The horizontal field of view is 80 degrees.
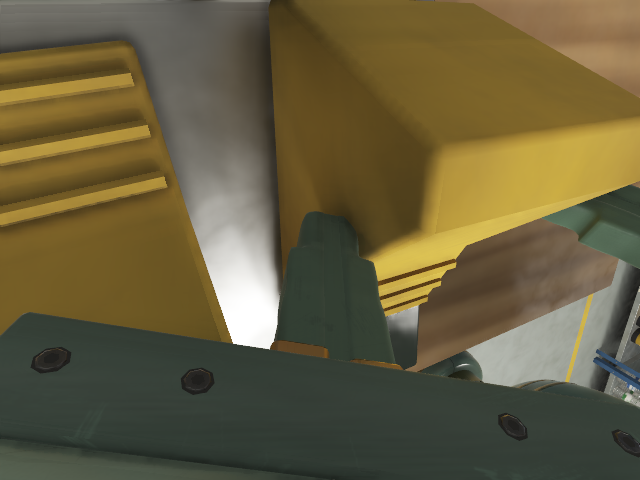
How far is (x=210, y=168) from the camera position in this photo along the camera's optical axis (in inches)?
8.18

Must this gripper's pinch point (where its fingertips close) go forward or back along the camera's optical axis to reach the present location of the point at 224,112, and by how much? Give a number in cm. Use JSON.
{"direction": "forward", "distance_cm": 4.8}

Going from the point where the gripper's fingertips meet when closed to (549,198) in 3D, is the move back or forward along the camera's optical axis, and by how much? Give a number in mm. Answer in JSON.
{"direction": "back", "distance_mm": 27}

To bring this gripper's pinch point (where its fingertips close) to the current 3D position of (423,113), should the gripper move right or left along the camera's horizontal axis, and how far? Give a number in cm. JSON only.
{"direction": "right", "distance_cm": 2.6}

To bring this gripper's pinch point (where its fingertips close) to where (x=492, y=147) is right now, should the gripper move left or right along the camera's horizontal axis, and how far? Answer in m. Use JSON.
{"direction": "right", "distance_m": 0.045}

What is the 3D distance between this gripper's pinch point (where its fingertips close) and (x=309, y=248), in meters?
0.033

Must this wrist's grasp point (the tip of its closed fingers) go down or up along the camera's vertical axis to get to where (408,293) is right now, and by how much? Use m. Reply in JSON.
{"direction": "down", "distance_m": 0.037}

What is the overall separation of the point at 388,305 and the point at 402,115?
0.589 ft

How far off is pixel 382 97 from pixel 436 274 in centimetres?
16.9

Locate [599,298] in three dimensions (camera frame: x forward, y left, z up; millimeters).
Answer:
(2438, -1780, -373)

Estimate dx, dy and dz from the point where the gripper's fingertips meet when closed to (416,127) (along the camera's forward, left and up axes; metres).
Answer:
(-0.051, -0.024, 0.028)

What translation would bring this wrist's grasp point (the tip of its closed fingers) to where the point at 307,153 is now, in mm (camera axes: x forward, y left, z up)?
(12, 7, 36)

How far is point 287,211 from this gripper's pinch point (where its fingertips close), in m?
0.056

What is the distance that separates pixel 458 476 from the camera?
0.173 feet

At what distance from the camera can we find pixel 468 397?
0.214 feet

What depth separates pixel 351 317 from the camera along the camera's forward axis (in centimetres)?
9.6

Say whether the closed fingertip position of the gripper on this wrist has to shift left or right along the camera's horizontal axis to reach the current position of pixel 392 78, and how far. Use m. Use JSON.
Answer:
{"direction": "right", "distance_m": 0.020}

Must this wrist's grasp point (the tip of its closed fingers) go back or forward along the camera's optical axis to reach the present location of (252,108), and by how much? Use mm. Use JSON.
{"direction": "forward", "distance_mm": 53}

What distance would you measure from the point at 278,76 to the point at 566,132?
11.9 centimetres

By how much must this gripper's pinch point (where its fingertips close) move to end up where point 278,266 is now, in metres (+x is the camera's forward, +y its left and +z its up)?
(0.096, 0.029, -0.019)
